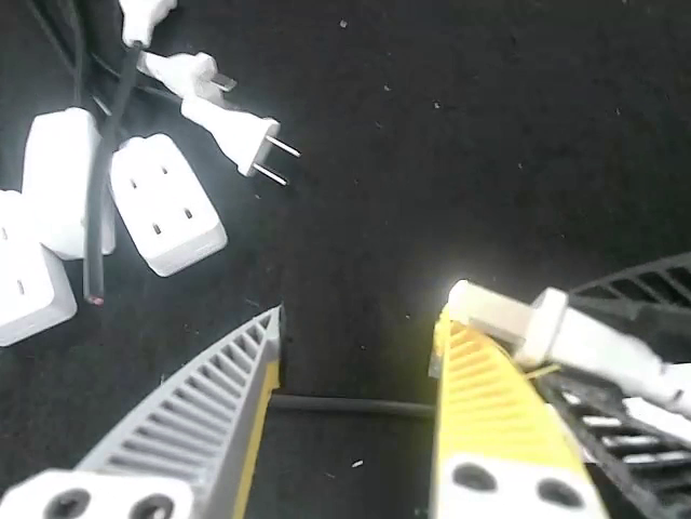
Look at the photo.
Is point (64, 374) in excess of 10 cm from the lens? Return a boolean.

true

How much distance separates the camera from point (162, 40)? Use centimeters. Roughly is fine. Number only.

23

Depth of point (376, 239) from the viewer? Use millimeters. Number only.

201

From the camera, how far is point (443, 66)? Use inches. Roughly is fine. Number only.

9

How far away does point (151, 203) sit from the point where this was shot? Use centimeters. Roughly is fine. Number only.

18

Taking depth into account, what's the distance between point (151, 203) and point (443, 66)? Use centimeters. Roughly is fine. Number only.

15

